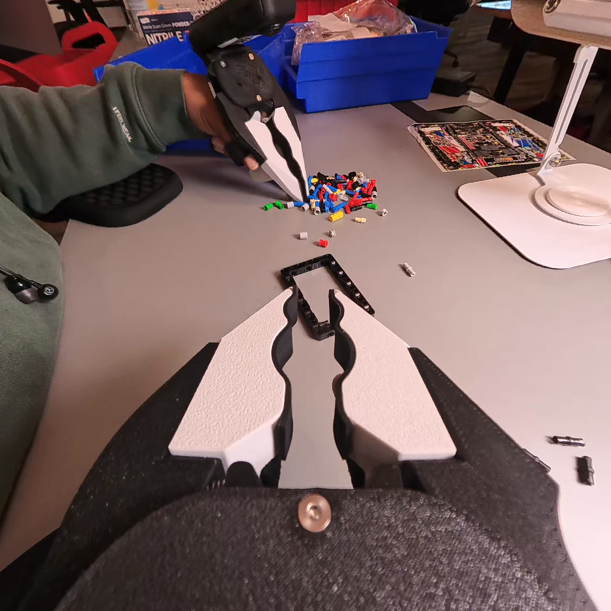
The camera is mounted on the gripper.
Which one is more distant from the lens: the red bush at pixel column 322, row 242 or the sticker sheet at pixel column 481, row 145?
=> sticker sheet
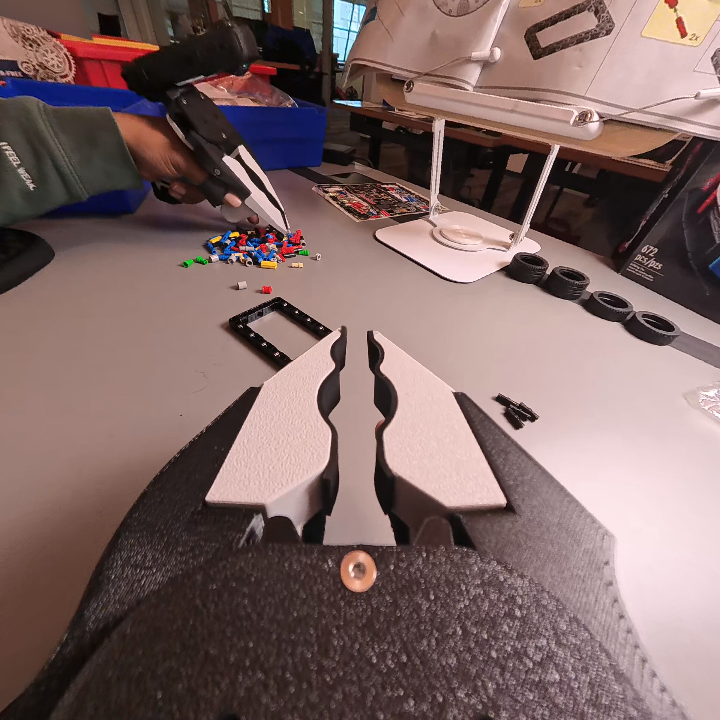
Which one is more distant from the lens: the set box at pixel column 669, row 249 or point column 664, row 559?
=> set box at pixel column 669, row 249
